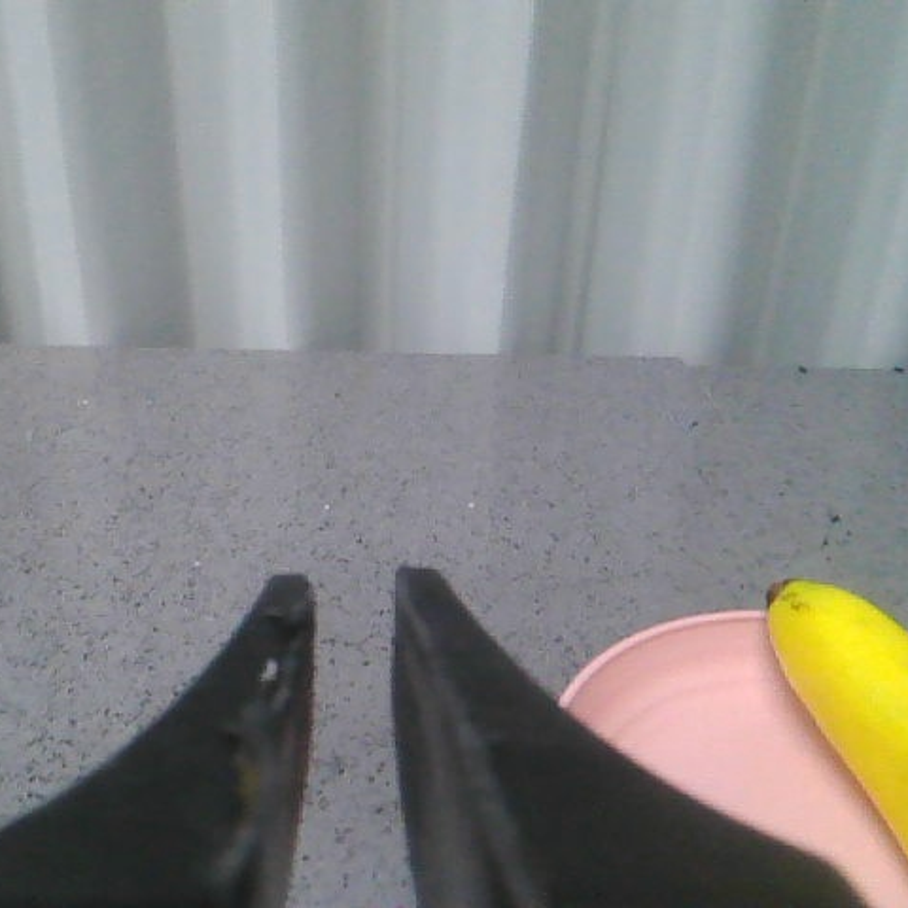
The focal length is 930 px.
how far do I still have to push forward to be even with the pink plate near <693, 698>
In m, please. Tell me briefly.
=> Approximately 0.177 metres.
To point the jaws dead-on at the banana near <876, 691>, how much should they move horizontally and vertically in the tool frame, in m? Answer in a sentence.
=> 0.160 metres to the right and 0.105 metres down should do it.
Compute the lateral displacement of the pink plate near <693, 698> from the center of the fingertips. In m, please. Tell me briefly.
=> 0.124 metres to the right, roughly.
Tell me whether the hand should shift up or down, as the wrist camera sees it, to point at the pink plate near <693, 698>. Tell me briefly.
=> Down in the wrist-cam view.
